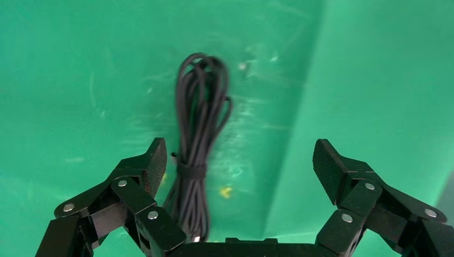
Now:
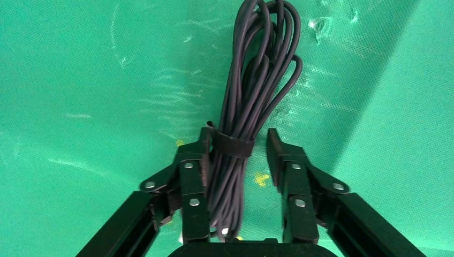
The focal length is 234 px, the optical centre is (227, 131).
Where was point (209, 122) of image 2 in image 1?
[172, 153]
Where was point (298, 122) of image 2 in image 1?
[246, 143]
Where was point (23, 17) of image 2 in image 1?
[24, 92]
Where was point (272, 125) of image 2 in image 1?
[226, 147]
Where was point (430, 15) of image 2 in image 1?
[330, 49]
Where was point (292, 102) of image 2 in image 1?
[238, 128]
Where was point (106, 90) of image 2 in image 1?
[92, 137]
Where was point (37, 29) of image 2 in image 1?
[35, 99]
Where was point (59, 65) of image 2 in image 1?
[54, 123]
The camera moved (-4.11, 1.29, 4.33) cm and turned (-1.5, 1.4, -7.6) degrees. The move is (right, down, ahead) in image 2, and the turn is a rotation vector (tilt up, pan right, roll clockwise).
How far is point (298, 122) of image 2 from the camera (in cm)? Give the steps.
Match in image 1: (246, 143)
Lens distortion: small
With the camera's turn undone = (246, 143) rotated by (1.5, -1.4, 7.6) degrees = (239, 139)
Parallax in x = 239 − 298 = -59 px
Pixels from centre = 239 − 227 = 12 px
Depth = (focal length × move right − pixels from centre × move ahead) ÷ parallax = (234 × (-4.11) − 12 × 4.33) ÷ (-59) = (-961.74 − 51.96) ÷ (-59) = -1013.7 ÷ (-59) = 17.2 cm
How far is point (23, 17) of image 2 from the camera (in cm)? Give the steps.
Match in image 1: (24, 92)
Lens distortion: small
With the camera's turn undone = (24, 92) rotated by (1.5, -1.4, 7.6) degrees = (20, 57)
Parallax in y = 57 − 17 = 40 px
Pixels from centre = 57 − 131 = -74 px
Depth = (focal length × move down − pixels from centre × move ahead) ÷ parallax = (234 × 1.29 − (-74) × 4.33) ÷ 40 = (301.86 − (-320.42)) ÷ 40 = 622.28 ÷ 40 = 15.6 cm
